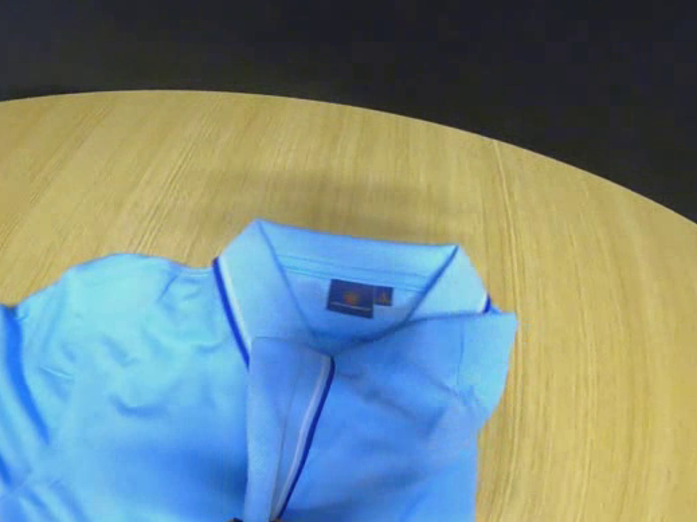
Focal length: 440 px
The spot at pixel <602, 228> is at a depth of 364 mm.
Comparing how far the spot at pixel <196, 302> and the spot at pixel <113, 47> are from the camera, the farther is the spot at pixel <113, 47>.
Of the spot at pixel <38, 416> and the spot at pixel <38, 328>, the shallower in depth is the spot at pixel <38, 416>.
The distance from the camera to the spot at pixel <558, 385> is 257 mm.
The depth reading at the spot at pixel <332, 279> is 278 mm.
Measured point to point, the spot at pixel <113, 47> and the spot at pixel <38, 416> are 379 mm apart.
